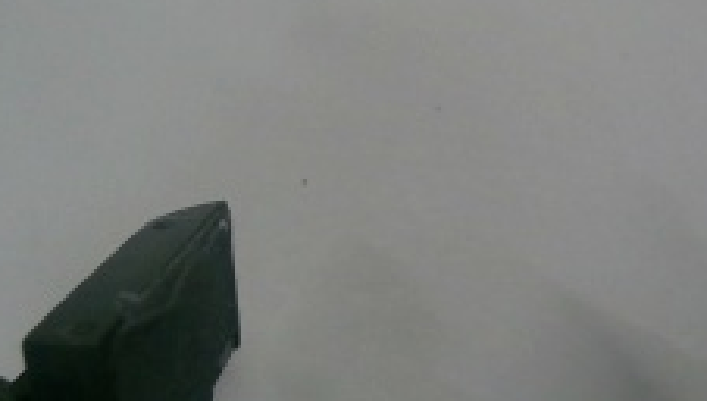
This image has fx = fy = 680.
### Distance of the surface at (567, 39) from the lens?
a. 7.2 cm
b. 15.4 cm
b

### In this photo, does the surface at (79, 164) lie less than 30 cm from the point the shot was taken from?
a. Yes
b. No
a

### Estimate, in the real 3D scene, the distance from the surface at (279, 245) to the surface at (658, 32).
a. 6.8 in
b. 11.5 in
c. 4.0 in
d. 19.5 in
c

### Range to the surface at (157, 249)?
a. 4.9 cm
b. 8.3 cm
b

